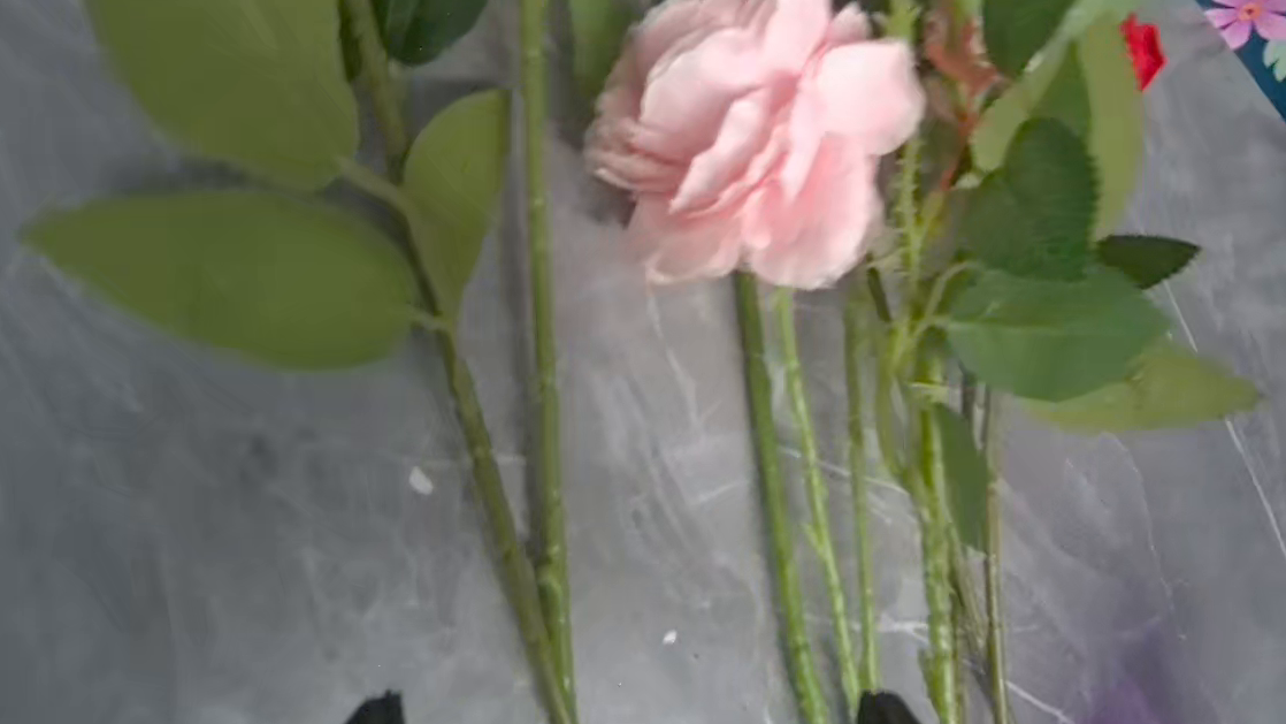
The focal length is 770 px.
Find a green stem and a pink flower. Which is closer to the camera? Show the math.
Green stem: at (801, 395), depth ≈ 21.7 cm
Pink flower: at (755, 103), depth ≈ 15.4 cm
Depths: 15.4 < 21.7
Answer: pink flower
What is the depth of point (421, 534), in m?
0.15
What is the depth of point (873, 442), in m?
0.23
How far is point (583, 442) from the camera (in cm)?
17.8
